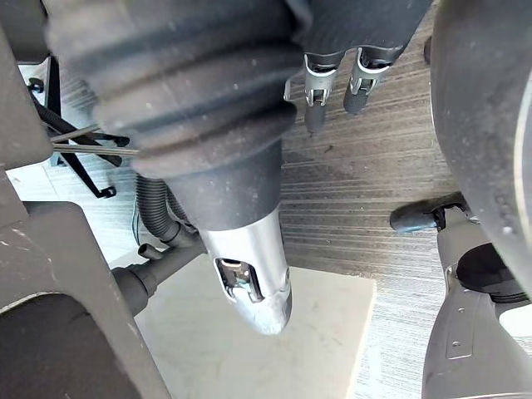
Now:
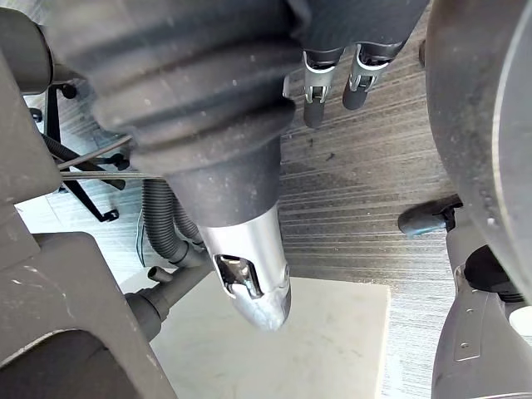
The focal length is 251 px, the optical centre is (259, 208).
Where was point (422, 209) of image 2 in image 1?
[414, 208]
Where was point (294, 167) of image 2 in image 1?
[293, 156]
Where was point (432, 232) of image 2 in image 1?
[422, 230]
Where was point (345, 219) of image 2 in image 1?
[338, 212]
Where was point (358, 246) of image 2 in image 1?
[349, 239]
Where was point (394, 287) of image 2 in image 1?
[381, 281]
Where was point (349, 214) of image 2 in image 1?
[343, 208]
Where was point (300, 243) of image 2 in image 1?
[293, 233]
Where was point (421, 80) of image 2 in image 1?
[425, 77]
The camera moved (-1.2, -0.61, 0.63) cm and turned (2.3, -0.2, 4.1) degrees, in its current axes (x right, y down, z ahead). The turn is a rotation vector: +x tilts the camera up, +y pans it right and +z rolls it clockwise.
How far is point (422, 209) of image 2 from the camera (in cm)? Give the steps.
Same point in image 1: (414, 208)
Lens distortion: small
With the camera's turn undone = (414, 208) rotated by (-2.3, 0.2, -4.1) degrees = (415, 207)
Shift in x = 415 - 422 = -7 px, too small to triangulate
Depth ≈ 56.9 cm
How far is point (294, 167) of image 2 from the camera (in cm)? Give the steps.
Same point in image 1: (293, 156)
Lens distortion: small
With the camera's turn undone = (293, 156) rotated by (-2.3, 0.2, -4.1) degrees = (290, 164)
Shift in x = 290 - 294 = -4 px, too small to triangulate
Depth ≈ 65.4 cm
